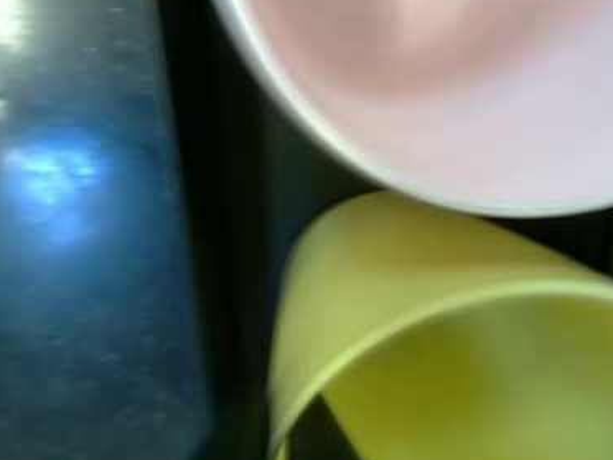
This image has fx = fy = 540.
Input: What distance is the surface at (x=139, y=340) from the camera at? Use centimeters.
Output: I'd say 16.2 centimeters.
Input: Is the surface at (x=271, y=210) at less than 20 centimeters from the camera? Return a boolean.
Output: True
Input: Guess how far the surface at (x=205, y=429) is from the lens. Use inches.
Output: It's about 7.0 inches away.
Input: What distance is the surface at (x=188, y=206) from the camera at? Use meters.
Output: 0.151 meters from the camera.
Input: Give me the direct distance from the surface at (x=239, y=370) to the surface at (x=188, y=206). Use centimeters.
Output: About 5.8 centimeters apart.
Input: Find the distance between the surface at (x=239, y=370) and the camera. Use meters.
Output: It's 0.172 meters away.
